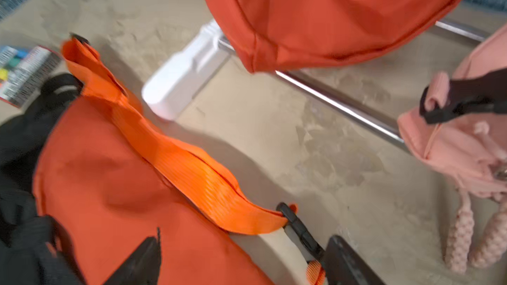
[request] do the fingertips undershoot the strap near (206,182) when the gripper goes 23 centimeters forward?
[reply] No.
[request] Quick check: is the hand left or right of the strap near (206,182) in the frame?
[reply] right
